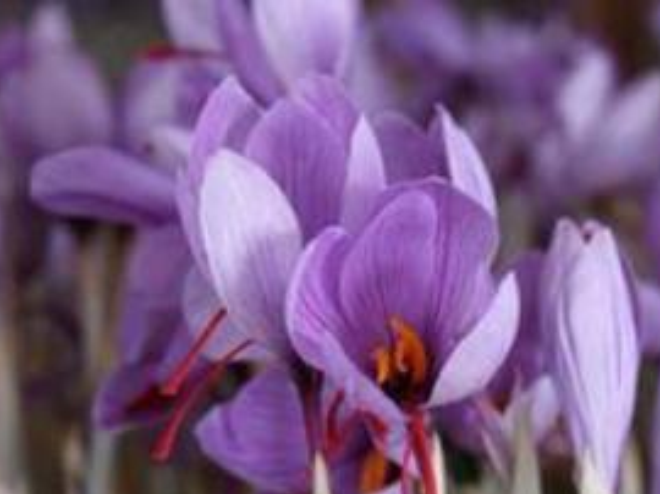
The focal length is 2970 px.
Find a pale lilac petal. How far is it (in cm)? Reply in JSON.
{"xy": [597, 350], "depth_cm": 44.4}
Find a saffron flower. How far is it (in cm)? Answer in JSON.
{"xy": [404, 321], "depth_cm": 42.5}
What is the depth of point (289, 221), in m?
0.423
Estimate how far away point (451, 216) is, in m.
0.420
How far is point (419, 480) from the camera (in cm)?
44.7
